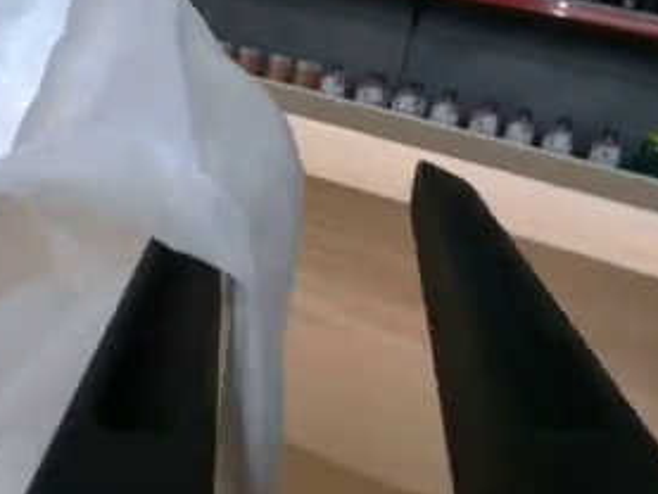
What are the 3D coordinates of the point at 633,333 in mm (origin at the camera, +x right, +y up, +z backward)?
(128, -37, -339)

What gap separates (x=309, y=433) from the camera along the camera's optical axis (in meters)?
0.383

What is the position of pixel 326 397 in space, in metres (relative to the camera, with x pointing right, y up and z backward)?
(-0.002, -0.072, -0.375)

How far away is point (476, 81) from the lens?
1846 millimetres

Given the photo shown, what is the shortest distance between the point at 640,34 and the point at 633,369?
1493 mm

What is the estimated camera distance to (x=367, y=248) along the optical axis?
354 millimetres

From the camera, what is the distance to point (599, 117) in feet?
5.855

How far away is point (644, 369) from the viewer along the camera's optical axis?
342 millimetres

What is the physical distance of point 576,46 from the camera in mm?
1771

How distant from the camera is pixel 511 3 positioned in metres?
1.685

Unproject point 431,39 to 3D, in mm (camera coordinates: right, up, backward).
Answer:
(239, 497, -1856)

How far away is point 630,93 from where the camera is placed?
175.9 cm

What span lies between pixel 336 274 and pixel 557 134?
1.540 meters

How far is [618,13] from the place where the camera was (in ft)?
5.362
